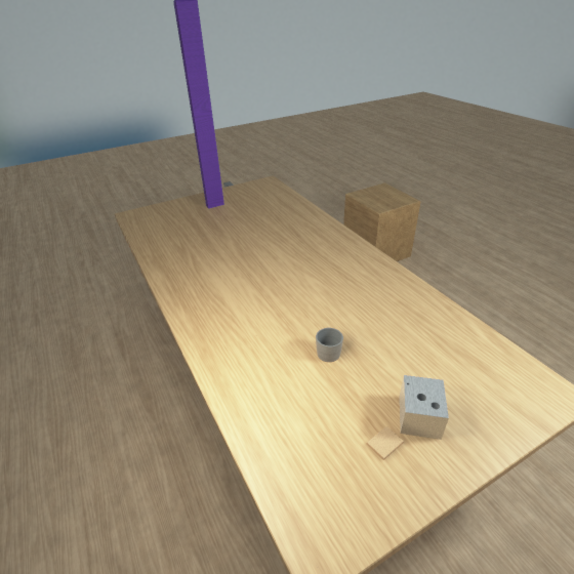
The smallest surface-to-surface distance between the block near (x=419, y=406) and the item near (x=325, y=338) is 18 cm.
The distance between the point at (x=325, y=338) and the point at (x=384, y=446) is 33 cm.
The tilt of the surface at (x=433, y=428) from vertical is 0°.
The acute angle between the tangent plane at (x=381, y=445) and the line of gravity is 90°.
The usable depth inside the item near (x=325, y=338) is 5 cm.
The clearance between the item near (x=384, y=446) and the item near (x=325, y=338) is 22 cm.
